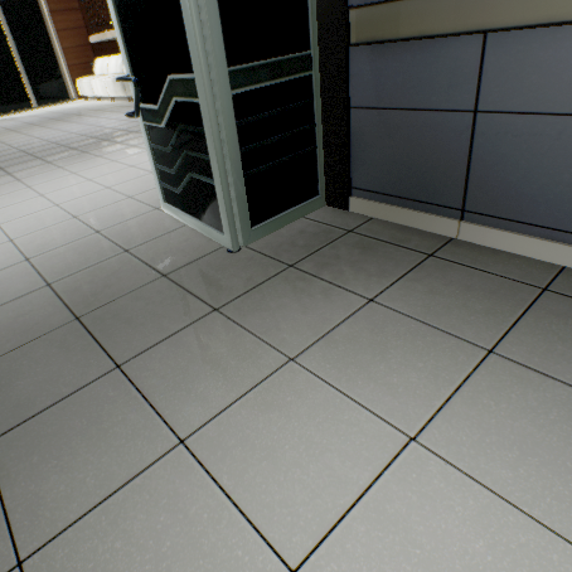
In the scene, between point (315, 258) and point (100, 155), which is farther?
point (100, 155)

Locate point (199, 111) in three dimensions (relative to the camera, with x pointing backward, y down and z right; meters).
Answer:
(-2.00, -0.91, -0.45)

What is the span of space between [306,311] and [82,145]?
5482 millimetres

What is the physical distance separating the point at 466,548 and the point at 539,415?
0.50 meters

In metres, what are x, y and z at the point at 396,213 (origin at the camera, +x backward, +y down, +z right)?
(-2.44, -0.44, 0.64)

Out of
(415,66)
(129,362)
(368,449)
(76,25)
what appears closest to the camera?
(368,449)

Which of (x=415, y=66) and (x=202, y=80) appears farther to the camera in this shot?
(x=415, y=66)

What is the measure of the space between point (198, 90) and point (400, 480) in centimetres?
181

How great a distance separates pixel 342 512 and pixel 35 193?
414 cm

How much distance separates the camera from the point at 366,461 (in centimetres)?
121

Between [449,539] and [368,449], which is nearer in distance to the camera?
[449,539]

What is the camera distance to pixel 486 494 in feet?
3.68

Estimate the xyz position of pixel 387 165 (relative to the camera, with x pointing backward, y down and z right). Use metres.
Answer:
(-2.35, -0.70, 0.57)

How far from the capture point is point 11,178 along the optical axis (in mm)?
4488

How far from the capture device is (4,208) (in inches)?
139

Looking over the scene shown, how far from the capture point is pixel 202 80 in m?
1.83

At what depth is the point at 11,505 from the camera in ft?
3.78

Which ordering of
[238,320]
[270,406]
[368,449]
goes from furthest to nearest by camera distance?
[238,320]
[270,406]
[368,449]

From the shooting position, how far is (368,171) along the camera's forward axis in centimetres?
246

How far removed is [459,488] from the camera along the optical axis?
44.8 inches

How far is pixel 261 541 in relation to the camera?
3.44 ft

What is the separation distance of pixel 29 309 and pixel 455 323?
2.06 metres

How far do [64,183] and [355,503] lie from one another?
166 inches
